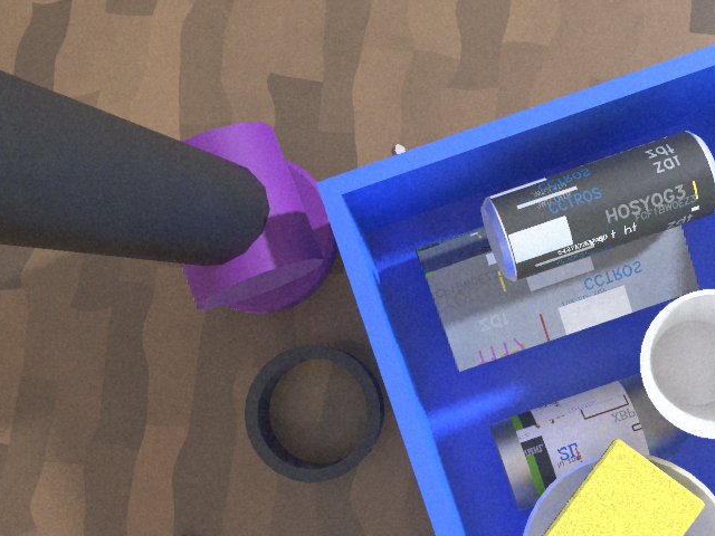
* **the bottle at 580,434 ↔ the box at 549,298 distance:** 9.8 cm
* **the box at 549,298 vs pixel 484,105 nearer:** The box at 549,298
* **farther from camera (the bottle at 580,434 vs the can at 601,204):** The bottle
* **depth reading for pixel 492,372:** 74.7 cm
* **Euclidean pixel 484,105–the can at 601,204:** 20.6 cm
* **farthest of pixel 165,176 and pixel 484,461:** Pixel 484,461
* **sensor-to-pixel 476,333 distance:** 65.6 cm
